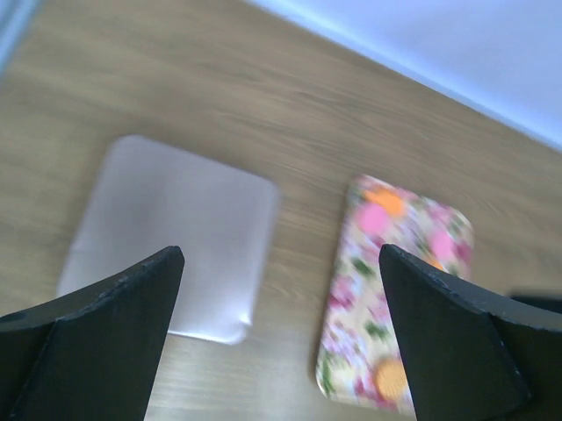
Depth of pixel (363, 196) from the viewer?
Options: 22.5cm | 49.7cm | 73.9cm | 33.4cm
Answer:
49.7cm
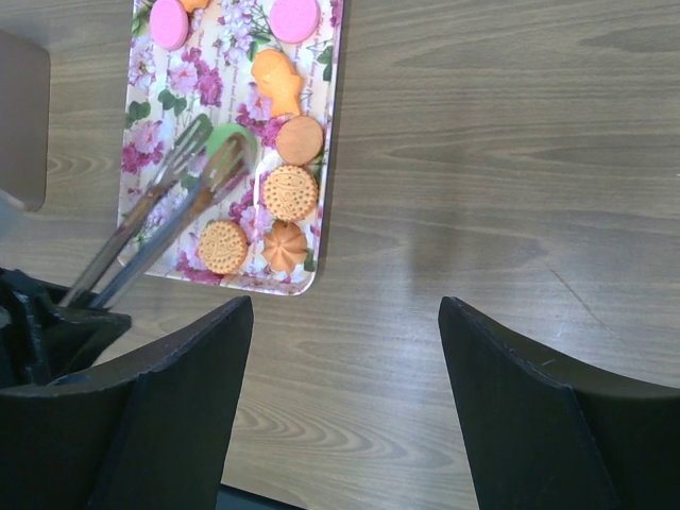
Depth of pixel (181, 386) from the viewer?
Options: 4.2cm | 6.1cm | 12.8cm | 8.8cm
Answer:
8.8cm
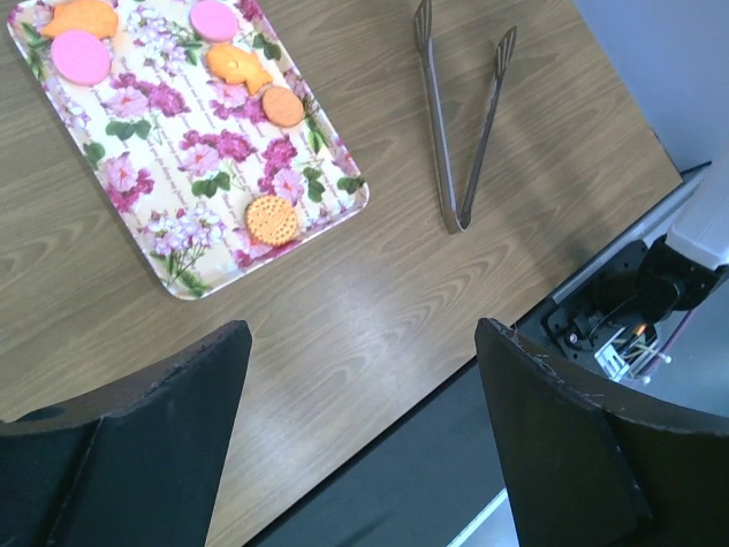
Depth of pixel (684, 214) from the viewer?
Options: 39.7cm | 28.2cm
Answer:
39.7cm
